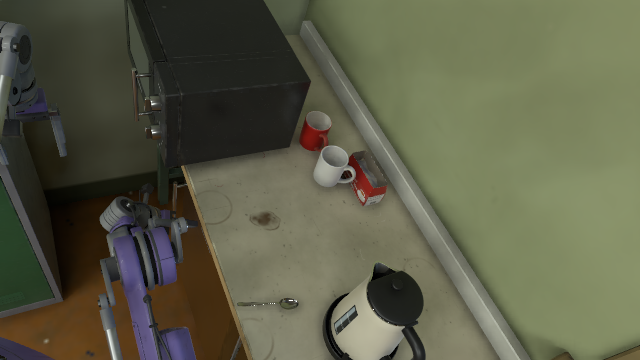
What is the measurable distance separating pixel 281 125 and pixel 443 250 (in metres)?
0.550

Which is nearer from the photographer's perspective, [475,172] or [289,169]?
[475,172]

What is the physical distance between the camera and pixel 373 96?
4.673 feet

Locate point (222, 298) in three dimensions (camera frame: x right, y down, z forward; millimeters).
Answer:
(-271, 329, 1256)

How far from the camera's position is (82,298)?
1770 millimetres

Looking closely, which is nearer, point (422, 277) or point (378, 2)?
point (422, 277)

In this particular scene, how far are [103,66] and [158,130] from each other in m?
0.592

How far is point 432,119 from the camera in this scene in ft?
3.970

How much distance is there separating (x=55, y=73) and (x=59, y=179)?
559 millimetres

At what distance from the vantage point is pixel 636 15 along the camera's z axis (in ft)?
2.436

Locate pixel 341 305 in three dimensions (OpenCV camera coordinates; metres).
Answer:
(0.047, 0.275, 0.990)

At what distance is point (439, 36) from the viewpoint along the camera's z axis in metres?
1.132

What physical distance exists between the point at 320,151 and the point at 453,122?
0.385 m

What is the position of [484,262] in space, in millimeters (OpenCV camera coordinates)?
(415, 208, 1142)

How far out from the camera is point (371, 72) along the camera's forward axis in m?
1.410

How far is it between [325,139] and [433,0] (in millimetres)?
455

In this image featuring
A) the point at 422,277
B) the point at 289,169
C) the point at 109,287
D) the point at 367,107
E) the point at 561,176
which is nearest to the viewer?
the point at 109,287

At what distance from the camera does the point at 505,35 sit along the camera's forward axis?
0.965m

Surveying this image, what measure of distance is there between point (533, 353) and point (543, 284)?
7.32 inches

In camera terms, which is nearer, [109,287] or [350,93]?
[109,287]

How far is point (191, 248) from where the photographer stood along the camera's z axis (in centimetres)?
153.7

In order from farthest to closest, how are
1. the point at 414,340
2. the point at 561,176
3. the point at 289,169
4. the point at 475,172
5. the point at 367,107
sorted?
the point at 367,107, the point at 289,169, the point at 475,172, the point at 561,176, the point at 414,340

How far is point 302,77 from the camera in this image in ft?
3.697
